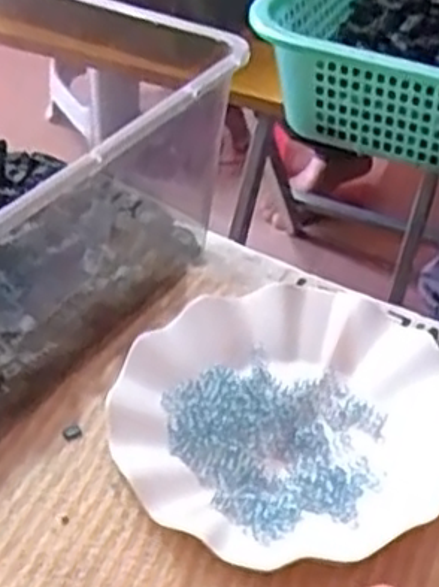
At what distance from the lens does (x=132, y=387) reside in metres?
0.48

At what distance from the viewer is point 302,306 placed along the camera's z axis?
53.0cm

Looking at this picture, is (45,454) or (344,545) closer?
(344,545)

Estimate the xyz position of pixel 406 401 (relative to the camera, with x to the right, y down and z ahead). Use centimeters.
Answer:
(10.2, 5.9, 48.1)

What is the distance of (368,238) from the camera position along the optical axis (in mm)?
1431

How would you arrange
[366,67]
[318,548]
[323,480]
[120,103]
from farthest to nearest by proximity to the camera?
[120,103] → [366,67] → [323,480] → [318,548]

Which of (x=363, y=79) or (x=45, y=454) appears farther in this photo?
(x=363, y=79)

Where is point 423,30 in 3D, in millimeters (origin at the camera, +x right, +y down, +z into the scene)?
(177, -227, 771)

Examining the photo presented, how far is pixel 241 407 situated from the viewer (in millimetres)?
480

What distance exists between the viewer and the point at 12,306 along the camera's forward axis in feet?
1.61

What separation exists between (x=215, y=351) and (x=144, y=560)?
13.6cm

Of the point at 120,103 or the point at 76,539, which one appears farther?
the point at 120,103

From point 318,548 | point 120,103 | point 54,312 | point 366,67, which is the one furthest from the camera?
point 120,103

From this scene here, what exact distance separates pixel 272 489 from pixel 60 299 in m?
0.16

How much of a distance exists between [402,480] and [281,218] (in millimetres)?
1056

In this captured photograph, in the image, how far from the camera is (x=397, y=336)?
507 millimetres

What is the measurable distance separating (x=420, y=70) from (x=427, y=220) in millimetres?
730

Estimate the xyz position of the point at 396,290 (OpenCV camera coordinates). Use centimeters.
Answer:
(28.4, -0.4, 142.0)

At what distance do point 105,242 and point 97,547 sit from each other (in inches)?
7.99

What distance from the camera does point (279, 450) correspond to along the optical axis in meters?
0.46

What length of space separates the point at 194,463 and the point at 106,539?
0.06m

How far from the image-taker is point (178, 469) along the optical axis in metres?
0.45

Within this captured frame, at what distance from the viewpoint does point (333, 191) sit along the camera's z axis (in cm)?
139.3
